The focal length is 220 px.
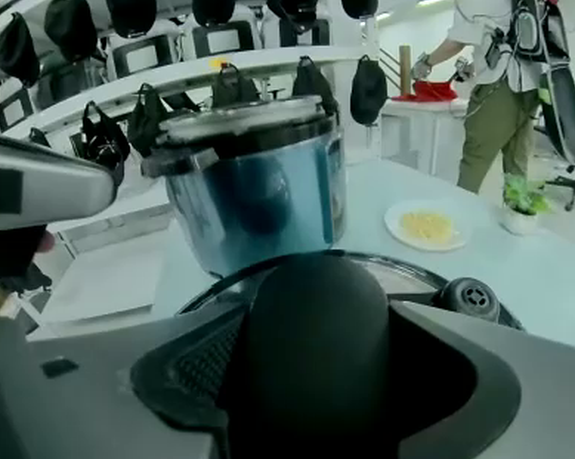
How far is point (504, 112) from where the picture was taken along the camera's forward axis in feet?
2.311

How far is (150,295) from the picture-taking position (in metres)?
1.023

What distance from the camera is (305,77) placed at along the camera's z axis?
1.981 ft

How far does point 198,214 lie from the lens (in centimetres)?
23.9

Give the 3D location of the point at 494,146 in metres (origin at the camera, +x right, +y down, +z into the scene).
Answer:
(1.104, -0.411, 0.839)

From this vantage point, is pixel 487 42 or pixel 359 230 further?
pixel 487 42

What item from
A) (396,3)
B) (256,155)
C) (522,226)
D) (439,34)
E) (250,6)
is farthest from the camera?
(396,3)

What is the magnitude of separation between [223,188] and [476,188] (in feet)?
4.748

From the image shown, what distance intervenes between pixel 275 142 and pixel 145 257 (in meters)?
1.357

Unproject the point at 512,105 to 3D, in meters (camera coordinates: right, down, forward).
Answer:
(1.108, -0.582, 0.666)

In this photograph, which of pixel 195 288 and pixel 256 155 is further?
pixel 195 288

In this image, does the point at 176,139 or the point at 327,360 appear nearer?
the point at 327,360

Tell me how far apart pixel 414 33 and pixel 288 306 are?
5.209m

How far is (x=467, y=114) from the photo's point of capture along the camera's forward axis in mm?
863

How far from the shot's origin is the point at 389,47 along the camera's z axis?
3.452m

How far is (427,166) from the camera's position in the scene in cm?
114.3

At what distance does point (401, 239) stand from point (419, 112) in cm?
111.7

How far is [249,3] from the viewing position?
2.836ft

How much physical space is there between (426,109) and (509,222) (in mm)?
1023

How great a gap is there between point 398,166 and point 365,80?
36.6 cm

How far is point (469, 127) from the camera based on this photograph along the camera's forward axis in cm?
88.1

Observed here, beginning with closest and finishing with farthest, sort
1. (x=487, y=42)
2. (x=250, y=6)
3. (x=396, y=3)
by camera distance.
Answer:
(x=487, y=42), (x=250, y=6), (x=396, y=3)

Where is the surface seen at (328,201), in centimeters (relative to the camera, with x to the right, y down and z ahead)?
(4.8, -3.3, 25.7)
